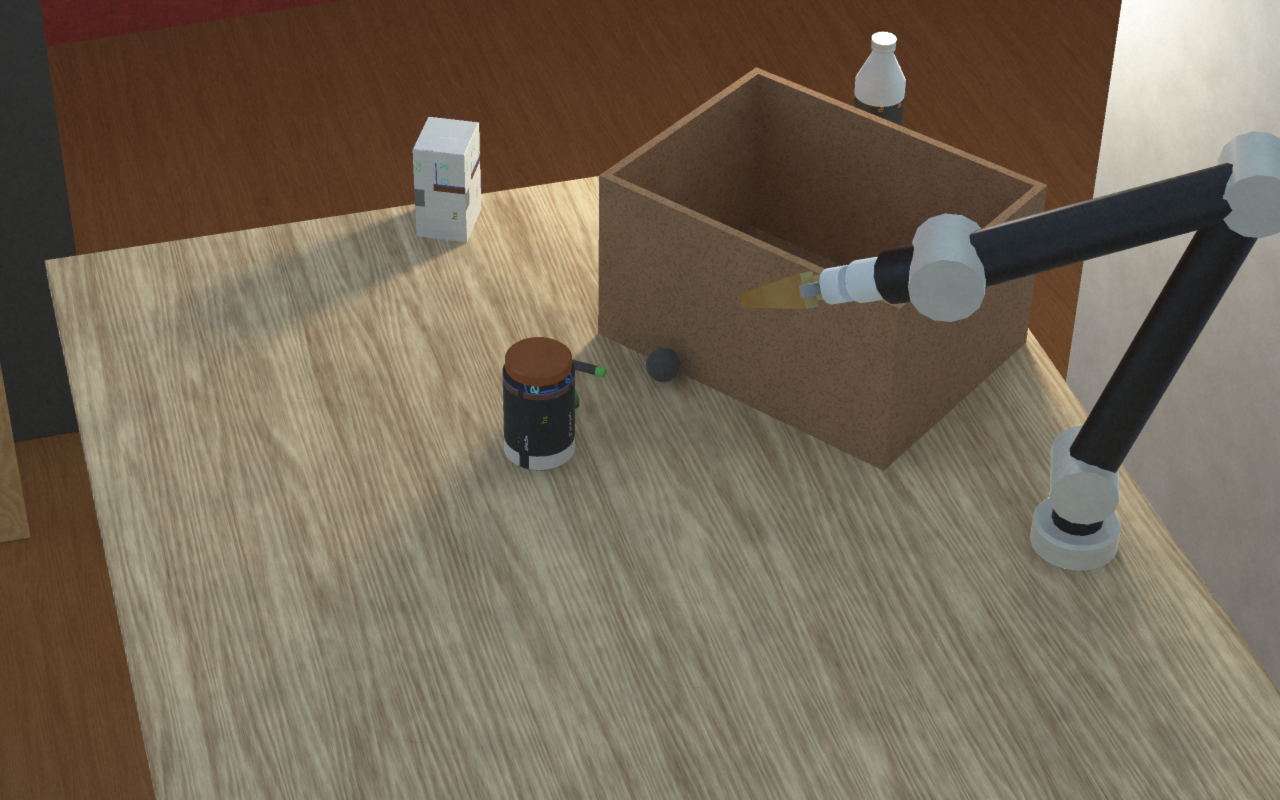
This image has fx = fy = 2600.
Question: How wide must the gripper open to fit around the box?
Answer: About 8 cm

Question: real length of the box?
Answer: About 15 cm

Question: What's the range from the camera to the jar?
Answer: About 277 cm

